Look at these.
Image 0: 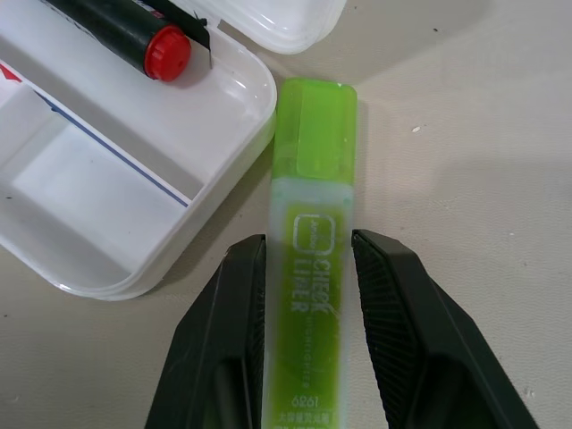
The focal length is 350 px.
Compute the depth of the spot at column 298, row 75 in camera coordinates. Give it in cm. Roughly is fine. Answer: 12 centimetres.
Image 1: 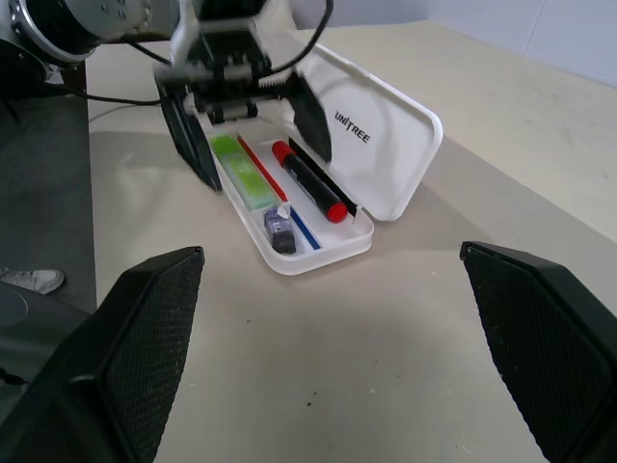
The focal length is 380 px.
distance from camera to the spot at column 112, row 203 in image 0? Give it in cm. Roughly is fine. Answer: 11 centimetres.
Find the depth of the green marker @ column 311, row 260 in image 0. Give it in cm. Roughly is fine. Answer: 10 centimetres.
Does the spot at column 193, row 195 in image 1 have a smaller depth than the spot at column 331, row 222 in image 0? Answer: No.
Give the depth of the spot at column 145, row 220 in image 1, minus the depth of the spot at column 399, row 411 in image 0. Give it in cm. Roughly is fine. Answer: 24 centimetres.
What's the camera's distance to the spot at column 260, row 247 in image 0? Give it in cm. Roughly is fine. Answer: 9 centimetres.
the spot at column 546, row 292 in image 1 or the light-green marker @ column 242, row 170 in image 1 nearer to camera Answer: The spot at column 546, row 292 in image 1.
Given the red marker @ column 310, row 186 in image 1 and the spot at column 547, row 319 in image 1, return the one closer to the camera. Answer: The spot at column 547, row 319 in image 1.
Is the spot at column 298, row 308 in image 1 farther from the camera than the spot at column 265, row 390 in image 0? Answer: Yes.
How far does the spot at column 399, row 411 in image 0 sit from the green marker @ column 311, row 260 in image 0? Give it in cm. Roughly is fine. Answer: 4 centimetres.
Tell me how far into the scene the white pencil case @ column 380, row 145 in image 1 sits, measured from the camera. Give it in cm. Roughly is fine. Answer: 29 centimetres.
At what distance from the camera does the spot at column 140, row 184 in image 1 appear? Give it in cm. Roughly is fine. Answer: 34 centimetres.
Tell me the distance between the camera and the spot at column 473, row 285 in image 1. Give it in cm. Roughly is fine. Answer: 10 centimetres.
